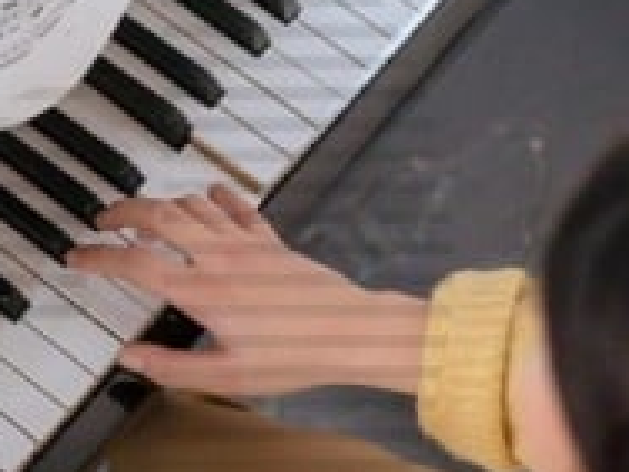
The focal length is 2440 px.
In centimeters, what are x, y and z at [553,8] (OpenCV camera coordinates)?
(19, -19, 206)

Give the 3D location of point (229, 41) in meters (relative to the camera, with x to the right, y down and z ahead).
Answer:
(-0.05, -0.10, 1.32)

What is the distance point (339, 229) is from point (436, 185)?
0.31ft

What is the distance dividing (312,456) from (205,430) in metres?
0.07

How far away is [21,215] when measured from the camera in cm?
124

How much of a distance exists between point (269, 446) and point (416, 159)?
59 cm

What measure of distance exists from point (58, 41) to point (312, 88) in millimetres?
205

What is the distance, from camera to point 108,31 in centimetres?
120

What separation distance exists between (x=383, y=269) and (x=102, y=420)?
2.33 ft

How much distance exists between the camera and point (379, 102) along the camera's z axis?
4.46ft

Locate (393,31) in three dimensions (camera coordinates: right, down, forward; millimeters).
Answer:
(42, -110, 1344)

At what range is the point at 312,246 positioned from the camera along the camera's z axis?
1918mm

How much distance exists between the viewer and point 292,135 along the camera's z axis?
1.31 meters

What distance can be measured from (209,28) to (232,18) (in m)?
0.01

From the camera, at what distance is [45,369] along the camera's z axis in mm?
1224

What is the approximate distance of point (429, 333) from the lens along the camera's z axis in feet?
4.09

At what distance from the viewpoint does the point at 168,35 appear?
51.4 inches

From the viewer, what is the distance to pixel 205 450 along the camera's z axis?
1.46m
